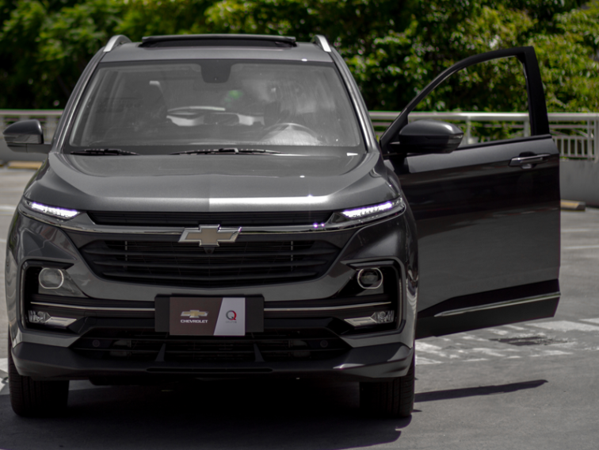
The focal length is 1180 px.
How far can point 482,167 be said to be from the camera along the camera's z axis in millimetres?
6304

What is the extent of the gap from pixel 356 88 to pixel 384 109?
2269 centimetres

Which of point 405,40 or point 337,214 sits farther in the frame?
point 405,40

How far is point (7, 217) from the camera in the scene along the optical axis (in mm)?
17091

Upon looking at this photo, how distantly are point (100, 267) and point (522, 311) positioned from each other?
2.48 m

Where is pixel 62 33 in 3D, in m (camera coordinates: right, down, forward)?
(-8.77, -7.06, 43.96)

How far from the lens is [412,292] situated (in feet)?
17.5

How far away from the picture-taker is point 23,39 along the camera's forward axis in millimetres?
45305

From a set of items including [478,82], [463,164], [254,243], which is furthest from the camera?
[478,82]

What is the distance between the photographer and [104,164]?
5.57m

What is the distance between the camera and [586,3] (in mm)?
32733

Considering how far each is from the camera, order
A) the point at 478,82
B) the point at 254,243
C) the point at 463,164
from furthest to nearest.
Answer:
the point at 478,82 → the point at 463,164 → the point at 254,243

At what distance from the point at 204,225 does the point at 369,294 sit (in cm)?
78

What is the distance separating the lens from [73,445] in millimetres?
5211

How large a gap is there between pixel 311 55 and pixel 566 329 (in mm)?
2996

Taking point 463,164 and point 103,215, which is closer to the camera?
point 103,215

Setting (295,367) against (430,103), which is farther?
(430,103)

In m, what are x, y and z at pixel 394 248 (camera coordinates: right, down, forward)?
(0.41, 0.10, 5.16)

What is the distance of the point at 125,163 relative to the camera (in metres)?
5.57

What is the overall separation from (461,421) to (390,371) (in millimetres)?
711

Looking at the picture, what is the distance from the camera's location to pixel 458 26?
93.0ft

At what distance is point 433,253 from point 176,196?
1.62 metres

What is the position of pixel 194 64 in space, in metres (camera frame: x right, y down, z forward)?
(-0.58, -0.88, 6.51)
